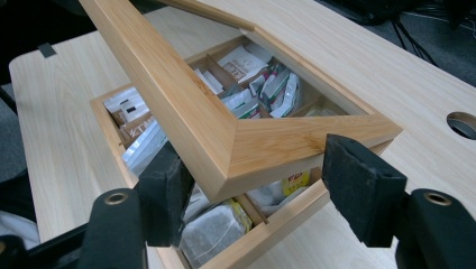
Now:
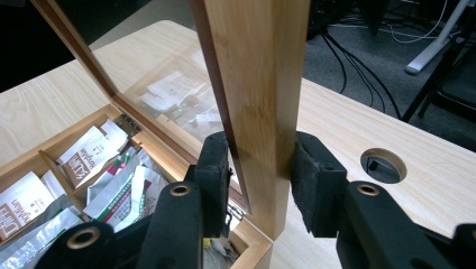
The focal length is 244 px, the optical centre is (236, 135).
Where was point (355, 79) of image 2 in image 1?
hidden
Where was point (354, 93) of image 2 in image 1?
hidden
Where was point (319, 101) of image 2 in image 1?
[412, 67]
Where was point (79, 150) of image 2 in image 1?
[231, 60]
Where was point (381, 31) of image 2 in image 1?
[461, 27]
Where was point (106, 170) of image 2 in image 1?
[261, 74]
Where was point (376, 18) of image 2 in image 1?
[461, 12]
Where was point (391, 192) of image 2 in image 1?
[471, 145]
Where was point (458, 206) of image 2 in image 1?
out of view
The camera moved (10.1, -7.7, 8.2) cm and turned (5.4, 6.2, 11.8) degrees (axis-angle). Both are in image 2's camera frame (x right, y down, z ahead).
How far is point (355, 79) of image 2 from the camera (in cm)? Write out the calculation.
Same point in image 1: hidden, so can't triangulate
Estimated depth ≈ 138.2 cm
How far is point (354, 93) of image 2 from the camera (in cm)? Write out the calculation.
Same point in image 1: hidden, so can't triangulate
Estimated depth ≈ 130.8 cm
